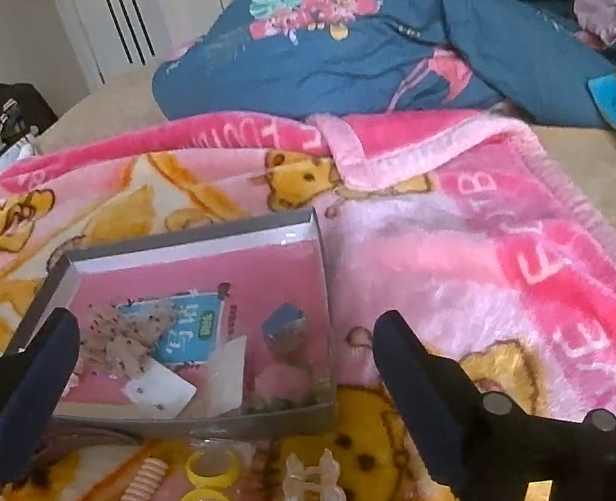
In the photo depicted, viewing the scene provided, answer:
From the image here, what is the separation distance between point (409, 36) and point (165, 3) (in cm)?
232.4

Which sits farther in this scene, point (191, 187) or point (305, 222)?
point (191, 187)

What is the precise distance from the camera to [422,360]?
10.0cm

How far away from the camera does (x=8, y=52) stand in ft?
6.597

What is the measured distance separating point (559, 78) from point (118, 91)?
52.38 inches

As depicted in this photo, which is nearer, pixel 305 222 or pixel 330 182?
pixel 305 222

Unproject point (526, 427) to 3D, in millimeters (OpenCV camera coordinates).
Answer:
(49, 38, 77)

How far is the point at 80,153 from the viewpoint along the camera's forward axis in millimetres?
719

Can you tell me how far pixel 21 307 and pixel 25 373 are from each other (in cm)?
45.4

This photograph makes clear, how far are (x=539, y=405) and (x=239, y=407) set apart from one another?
211 millimetres

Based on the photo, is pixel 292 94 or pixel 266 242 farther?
pixel 292 94

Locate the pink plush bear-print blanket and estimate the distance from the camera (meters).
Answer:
(539, 275), 0.325 meters

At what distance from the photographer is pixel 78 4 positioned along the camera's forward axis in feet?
8.515

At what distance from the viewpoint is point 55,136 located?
1034 mm

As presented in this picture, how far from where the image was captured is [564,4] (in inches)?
32.30

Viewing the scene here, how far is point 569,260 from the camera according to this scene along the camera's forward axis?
1.037 ft

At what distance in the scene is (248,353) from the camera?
33.4cm

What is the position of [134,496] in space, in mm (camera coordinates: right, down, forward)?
(-107, 173, 236)
